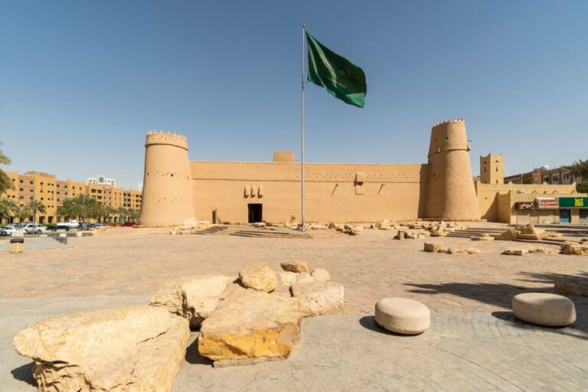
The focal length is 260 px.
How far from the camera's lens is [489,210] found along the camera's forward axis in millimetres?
31766

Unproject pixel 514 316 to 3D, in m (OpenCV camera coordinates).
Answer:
(3.32, 1.81, 3.88)

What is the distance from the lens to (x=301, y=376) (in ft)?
8.16

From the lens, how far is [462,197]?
2897 centimetres

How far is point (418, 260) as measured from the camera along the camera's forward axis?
8945 millimetres

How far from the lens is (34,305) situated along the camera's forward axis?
4.53m

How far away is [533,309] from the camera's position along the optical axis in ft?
11.6

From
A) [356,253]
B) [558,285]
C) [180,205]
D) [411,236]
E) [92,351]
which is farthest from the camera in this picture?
[180,205]

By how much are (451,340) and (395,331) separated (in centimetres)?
65

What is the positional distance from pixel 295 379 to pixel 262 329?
556 mm

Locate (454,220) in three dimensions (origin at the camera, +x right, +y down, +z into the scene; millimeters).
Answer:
(17702, 2746, 28531)

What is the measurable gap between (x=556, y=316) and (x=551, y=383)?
1613 mm

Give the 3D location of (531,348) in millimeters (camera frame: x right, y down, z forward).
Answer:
(2726, 1752, 2965)

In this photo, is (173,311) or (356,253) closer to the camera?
(173,311)

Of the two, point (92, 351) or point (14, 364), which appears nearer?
point (92, 351)

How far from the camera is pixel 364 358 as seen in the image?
2.80 m

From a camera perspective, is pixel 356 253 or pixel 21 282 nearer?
pixel 21 282

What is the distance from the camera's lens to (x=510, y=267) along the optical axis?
7.70 meters

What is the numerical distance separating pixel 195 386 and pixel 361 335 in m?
2.04

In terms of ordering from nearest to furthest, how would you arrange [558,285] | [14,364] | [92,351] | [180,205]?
[92,351] < [14,364] < [558,285] < [180,205]

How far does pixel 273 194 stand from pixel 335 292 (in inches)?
1062

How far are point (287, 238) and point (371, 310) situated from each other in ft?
42.8

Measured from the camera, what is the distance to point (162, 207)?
26.7m
